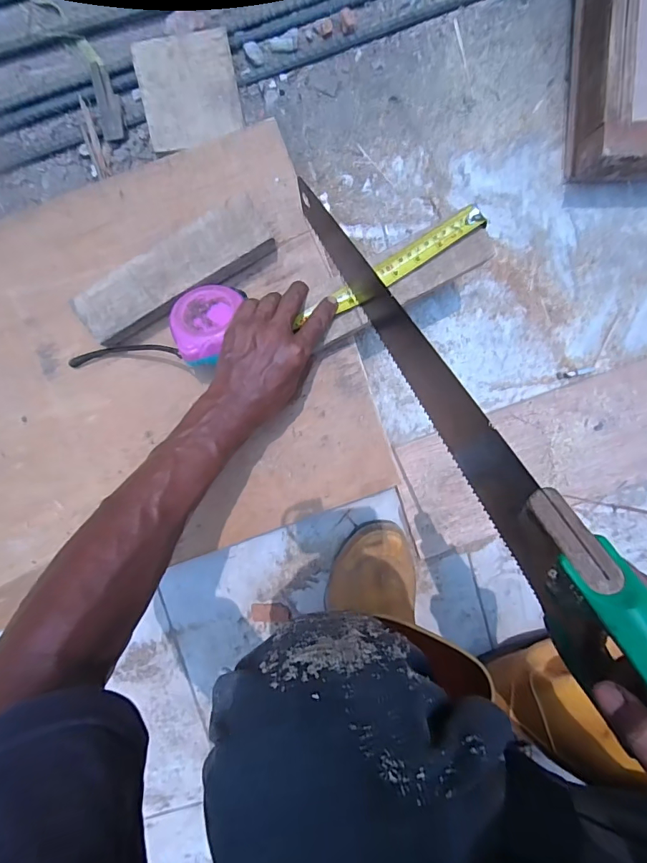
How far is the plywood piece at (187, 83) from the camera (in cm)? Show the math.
Edge pixels: (169, 35), (193, 147)
True span ≈ 12.8 cm
Apparent span = √((193 − 169)² + (147 − 35)²) = 115 px
Focal length ≈ 430 px
Depth = focal length × true span ÷ apparent span = 430 × 12.8 ÷ 115 = 47.9 cm
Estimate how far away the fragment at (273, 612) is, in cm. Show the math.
Edge pixels: (250, 614), (292, 614)
True span ≈ 5.4 cm
Apparent span = 292 − 250 = 42 px
Depth = focal length × true span ÷ apparent span = 430 × 5.4 ÷ 42 = 55.3 cm
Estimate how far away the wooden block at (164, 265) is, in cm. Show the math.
Edge pixels: (83, 324), (267, 217)
True span ≈ 21.3 cm
Apparent span = √((267 − 83)² + (324 − 217)²) = 213 px
Depth = focal length × true span ÷ apparent span = 430 × 21.3 ÷ 213 = 43.0 cm
